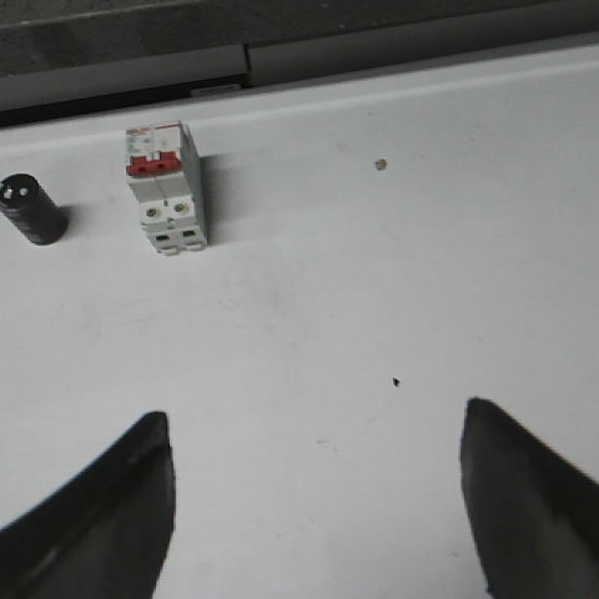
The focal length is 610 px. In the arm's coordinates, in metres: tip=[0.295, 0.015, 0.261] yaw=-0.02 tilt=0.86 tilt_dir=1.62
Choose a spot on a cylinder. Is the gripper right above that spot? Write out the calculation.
Cylinder: pixel (20, 199)
Spot straight below the gripper: (366, 566)
Offset right in the image ≈ -0.210 m
Offset up in the image ≈ 0.217 m
Image right, in the arm's axes = (cos(yaw), sin(yaw)) = (cos(-0.02), sin(-0.02)) = (1.000, -0.020)
Image up, in the arm's axes = (-sin(yaw), cos(yaw)) = (0.020, 1.000)
Move = offset right * image right + offset up * image up = -0.210 * (1.000, -0.020) + 0.217 * (0.020, 1.000) = (-0.206, 0.221) m
Target = tip + move = (0.295, 0.015) + (-0.206, 0.221) = (0.089, 0.236) m
Distance to move = sqrt((-0.206)^2 + 0.221^2) = 0.302 m
Lined up (within 0.02 m)? 0.302 >= 0.02, so no
